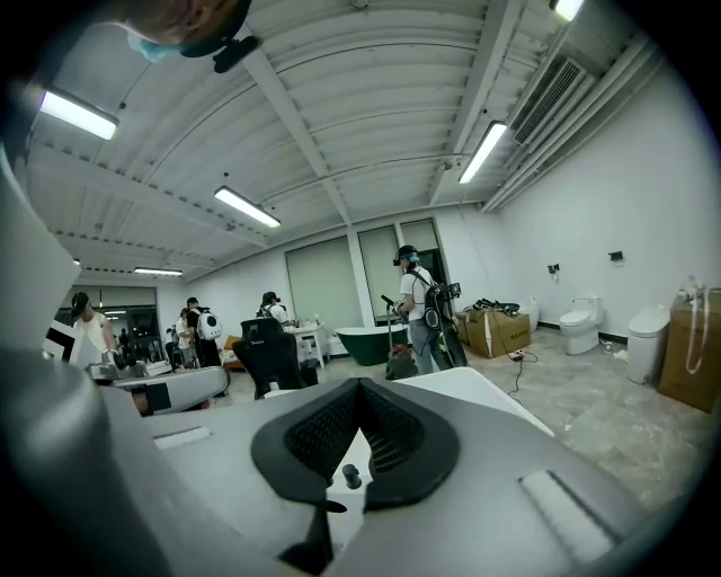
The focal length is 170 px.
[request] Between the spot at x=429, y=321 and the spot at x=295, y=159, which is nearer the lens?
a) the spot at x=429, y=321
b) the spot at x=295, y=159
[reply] a) the spot at x=429, y=321
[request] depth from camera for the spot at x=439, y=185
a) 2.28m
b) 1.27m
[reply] a) 2.28m
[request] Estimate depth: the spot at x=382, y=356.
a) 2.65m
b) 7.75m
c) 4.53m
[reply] a) 2.65m
